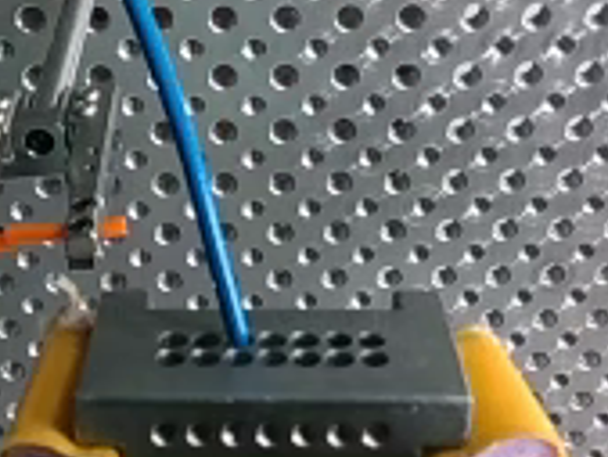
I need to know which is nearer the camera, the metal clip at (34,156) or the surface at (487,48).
metal clip at (34,156)
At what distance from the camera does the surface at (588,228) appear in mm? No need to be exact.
391
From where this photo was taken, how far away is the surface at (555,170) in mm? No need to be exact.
377
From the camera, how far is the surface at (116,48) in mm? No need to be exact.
340
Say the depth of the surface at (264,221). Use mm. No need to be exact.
379
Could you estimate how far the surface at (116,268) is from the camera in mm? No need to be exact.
384
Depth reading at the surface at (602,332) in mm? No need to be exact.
418
